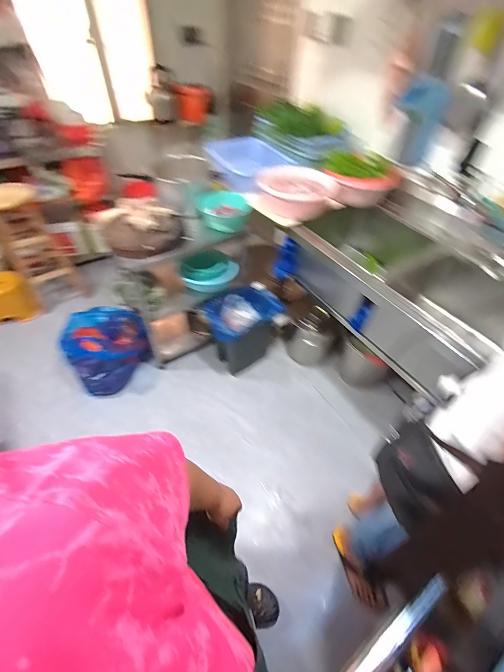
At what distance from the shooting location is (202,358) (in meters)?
1.730

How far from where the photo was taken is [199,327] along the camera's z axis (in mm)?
1640

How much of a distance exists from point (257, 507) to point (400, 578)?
836 millimetres

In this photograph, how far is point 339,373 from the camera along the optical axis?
165.3 cm

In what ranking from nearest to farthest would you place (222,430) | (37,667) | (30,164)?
(37,667) < (222,430) < (30,164)

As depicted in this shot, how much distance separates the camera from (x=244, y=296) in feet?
5.140

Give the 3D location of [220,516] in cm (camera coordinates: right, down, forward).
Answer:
(-6.0, 34.6, 57.3)

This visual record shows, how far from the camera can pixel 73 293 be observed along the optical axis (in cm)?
204.0

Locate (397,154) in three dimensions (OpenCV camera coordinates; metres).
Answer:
(0.654, -0.818, 1.345)

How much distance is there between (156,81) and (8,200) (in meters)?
1.309

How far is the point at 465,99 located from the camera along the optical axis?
3.586 ft

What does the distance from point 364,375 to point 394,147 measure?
42.84 inches

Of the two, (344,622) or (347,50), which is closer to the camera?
(344,622)

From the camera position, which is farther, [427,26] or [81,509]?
[427,26]

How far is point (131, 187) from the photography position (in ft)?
6.534

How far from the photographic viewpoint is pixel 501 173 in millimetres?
1091

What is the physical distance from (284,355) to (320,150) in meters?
1.075

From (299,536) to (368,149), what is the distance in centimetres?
176.6

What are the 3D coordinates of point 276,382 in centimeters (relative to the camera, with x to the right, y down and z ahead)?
(13.8, 26.6, 170.1)

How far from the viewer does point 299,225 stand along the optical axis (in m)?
1.313

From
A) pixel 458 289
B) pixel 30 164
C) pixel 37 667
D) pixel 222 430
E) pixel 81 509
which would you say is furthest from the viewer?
pixel 30 164

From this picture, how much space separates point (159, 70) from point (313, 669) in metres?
3.267

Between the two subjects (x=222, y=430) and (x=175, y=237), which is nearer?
(x=175, y=237)
